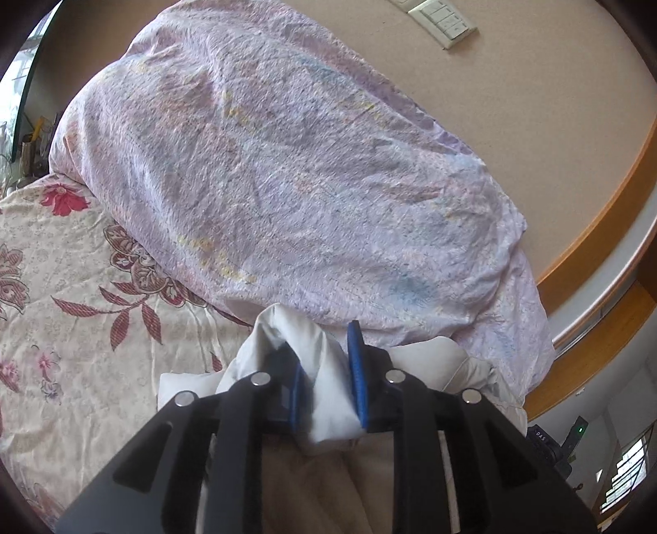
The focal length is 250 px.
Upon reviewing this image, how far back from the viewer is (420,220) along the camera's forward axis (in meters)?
0.259

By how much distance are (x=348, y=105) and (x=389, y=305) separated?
21.6 cm

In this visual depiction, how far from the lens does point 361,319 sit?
0.254 metres

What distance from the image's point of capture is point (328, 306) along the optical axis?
9.65 inches

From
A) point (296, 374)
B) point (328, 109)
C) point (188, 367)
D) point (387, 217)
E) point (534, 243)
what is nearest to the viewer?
point (296, 374)

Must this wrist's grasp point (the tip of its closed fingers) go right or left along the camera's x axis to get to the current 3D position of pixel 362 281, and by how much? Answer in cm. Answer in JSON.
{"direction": "right", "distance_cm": 3.7}

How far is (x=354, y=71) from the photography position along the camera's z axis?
0.735 ft

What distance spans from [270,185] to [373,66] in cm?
25.5

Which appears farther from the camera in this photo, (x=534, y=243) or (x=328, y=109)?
(x=534, y=243)

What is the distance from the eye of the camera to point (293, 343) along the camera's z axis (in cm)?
9.4

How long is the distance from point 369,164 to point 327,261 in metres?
0.106

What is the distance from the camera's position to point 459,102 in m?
0.291

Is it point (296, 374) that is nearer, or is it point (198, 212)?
point (296, 374)

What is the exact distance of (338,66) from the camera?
0.217 meters

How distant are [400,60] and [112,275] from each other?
0.452 meters

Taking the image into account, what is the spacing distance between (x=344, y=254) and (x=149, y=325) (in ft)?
0.652

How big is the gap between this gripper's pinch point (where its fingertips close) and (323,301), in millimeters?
115

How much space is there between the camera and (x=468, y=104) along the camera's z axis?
290 mm

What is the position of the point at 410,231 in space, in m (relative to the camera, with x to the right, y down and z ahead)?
(0.091, -0.040, 0.262)

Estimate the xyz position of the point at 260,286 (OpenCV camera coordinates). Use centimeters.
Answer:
(-6.0, 1.6, 22.4)

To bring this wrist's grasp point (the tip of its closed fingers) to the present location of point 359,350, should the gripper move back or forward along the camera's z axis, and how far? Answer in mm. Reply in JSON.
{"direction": "back", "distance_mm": 34}

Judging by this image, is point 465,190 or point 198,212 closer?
point 198,212

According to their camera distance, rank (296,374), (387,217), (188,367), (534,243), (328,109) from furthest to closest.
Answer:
1. (534,243)
2. (387,217)
3. (328,109)
4. (188,367)
5. (296,374)

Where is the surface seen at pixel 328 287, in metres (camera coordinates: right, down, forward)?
(0.001, 0.019, 0.251)

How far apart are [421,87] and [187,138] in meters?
0.328

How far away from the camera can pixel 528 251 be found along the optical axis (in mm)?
419

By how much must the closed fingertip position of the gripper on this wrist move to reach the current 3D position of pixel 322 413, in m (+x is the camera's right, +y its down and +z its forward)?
(-0.001, 0.016, -0.052)
